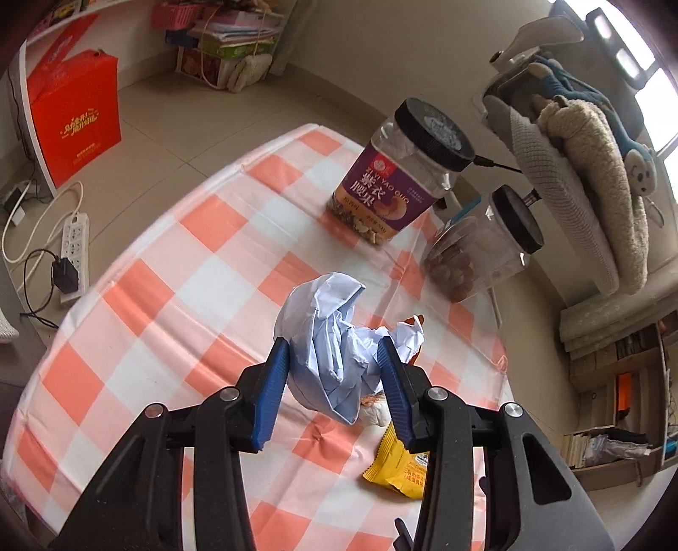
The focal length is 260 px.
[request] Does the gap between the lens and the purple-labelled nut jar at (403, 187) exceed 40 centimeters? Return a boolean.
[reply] false
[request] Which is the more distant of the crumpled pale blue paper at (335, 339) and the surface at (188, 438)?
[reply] the crumpled pale blue paper at (335, 339)
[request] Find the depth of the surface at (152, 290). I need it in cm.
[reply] 19.8 centimeters
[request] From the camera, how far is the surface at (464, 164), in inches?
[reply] 8.4 inches
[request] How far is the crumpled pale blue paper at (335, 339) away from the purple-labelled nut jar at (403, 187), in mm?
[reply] 186 millimeters
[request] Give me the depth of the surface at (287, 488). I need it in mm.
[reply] 175 millimeters
